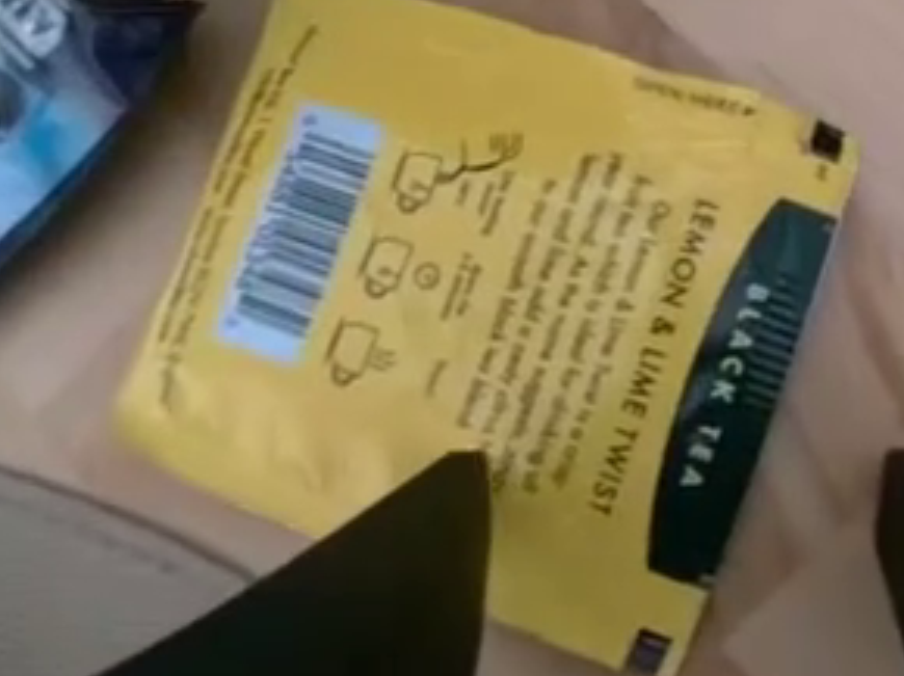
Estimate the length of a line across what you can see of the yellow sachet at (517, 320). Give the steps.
Physical span ≈ 7.0 cm
Opposite edges: (201, 208), (774, 412)
Span in the image = √((774 − 201)² + (412 − 208)²) = 608 px
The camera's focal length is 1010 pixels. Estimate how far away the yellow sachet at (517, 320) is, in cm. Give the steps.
Distance = focal length × physical span ÷ span in the image = 1010 × 7.0 ÷ 608 = 11.6 cm
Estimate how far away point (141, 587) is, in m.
0.119
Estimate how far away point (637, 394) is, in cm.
10.8
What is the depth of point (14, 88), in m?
0.123
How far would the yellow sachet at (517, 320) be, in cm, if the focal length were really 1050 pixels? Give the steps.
Distance = focal length × physical span ÷ span in the image = 1050 × 7.0 ÷ 608 = 12.1 cm
